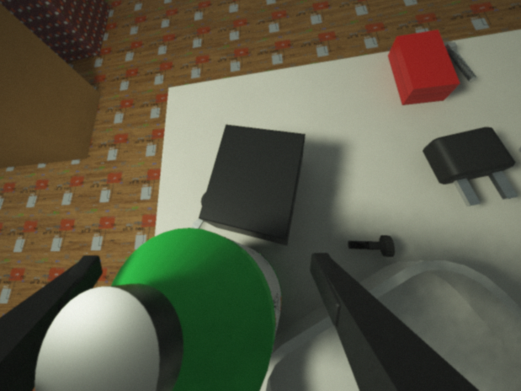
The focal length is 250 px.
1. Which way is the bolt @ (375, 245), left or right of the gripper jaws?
Right
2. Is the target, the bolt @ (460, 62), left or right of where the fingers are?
Right
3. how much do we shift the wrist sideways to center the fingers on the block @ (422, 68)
Right: 164 mm
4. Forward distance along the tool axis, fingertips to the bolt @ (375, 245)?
~68 mm
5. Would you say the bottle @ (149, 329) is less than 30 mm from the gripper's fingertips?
No
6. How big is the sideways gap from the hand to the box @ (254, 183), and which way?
Right: 27 mm
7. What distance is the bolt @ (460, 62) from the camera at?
~215 mm
